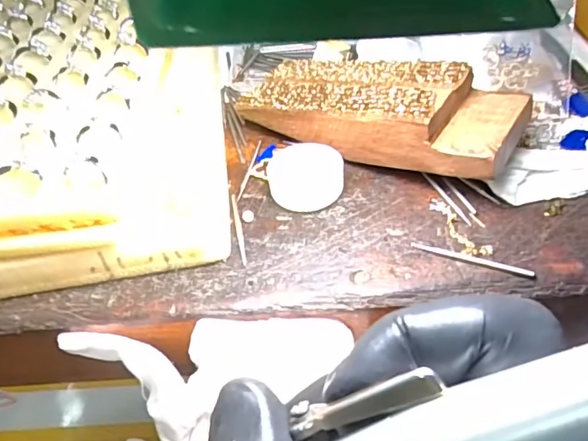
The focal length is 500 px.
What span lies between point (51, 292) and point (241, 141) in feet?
0.367

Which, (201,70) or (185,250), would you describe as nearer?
(185,250)

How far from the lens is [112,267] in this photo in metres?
0.195

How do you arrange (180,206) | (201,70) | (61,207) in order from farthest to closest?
(201,70)
(180,206)
(61,207)

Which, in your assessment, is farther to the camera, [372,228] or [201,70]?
[201,70]

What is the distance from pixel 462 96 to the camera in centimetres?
21.1

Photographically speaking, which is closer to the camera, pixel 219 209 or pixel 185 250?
pixel 185 250

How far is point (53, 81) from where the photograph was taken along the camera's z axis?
24.6cm

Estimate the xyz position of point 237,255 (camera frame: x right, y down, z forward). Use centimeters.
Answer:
(-2.3, 1.4, 20.2)

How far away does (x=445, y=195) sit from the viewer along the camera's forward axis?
0.211 metres

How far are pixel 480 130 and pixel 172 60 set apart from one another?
0.593 feet

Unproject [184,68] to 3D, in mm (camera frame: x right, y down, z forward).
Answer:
(-63, -87, 290)

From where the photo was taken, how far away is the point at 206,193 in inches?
8.70

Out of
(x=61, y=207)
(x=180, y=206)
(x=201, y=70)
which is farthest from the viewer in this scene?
(x=201, y=70)

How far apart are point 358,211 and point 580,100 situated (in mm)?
122

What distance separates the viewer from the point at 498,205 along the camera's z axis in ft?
0.670

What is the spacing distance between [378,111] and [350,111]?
0.014 m

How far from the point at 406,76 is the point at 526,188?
69 millimetres

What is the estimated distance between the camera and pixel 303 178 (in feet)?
0.720

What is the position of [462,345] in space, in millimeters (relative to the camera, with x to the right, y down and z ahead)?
(35, 26, 102)

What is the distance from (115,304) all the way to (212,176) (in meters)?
0.071

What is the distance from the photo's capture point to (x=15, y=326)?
7.52 inches

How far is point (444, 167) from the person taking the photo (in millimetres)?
200
